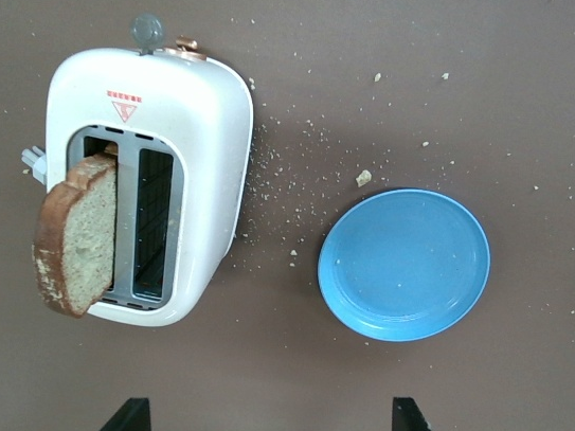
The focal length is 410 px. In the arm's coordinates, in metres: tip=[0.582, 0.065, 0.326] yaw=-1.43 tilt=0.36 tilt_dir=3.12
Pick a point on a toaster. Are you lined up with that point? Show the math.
Toaster: pixel (201, 153)
Where the gripper would land: (305, 180)
Gap right in the image ≈ -0.068 m
Gap up in the image ≈ 0.065 m
Image right, in the arm's axes = (cos(yaw), sin(yaw)) = (cos(-1.43), sin(-1.43)) = (0.140, -0.990)
Image up, in the arm's axes = (-sin(yaw), cos(yaw)) = (0.990, 0.140)
Move = gap right * image right + gap up * image up = -0.068 * (0.140, -0.990) + 0.065 * (0.990, 0.140) = (0.055, 0.076) m
Goal = tip + move = (0.582, 0.065) + (0.055, 0.076) = (0.637, 0.141) m
Distance to move = sqrt(0.055^2 + 0.076^2) = 0.094 m
Lined up (within 0.02 m)? 0.094 >= 0.02, so no
